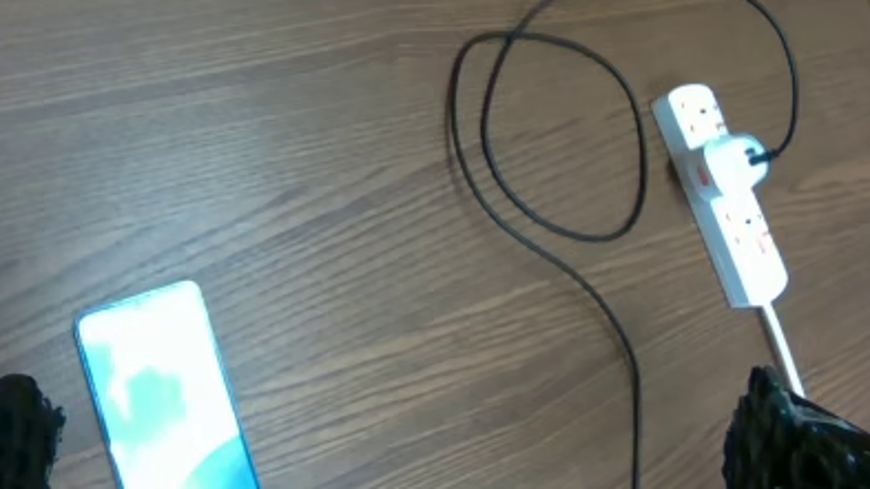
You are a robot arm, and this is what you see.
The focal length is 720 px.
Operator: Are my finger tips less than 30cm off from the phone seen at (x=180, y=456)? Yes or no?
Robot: No
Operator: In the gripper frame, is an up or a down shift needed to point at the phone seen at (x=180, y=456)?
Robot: Down
